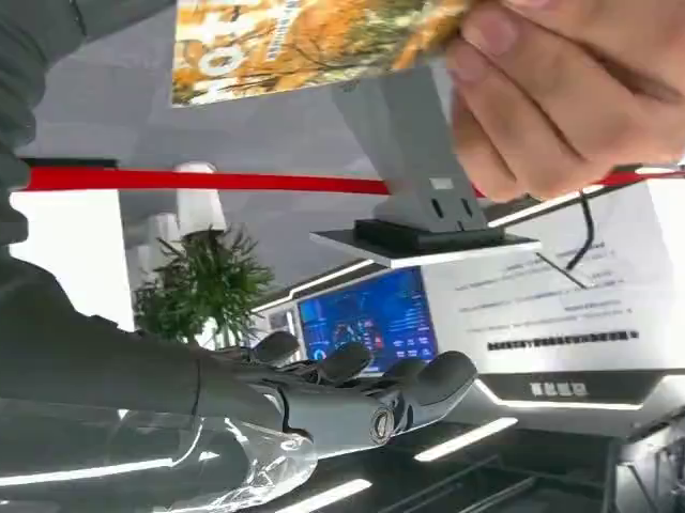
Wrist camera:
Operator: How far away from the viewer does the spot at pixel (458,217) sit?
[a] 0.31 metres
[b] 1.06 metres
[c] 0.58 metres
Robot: b
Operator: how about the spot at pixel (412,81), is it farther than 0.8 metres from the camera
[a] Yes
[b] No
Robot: a
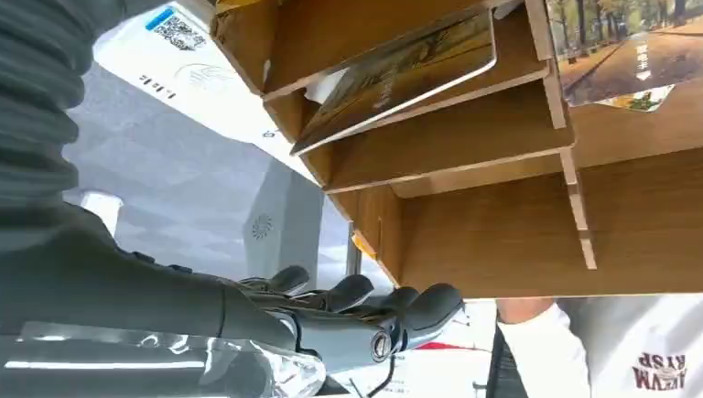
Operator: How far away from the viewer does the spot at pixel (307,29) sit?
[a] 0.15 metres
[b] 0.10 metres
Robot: a
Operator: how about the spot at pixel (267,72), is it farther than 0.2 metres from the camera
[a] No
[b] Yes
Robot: a
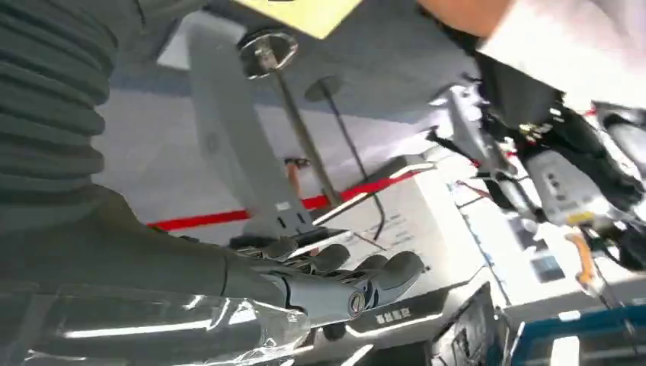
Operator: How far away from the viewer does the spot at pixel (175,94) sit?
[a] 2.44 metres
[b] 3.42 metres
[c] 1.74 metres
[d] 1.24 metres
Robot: c
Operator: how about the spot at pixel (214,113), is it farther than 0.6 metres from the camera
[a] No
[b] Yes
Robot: b
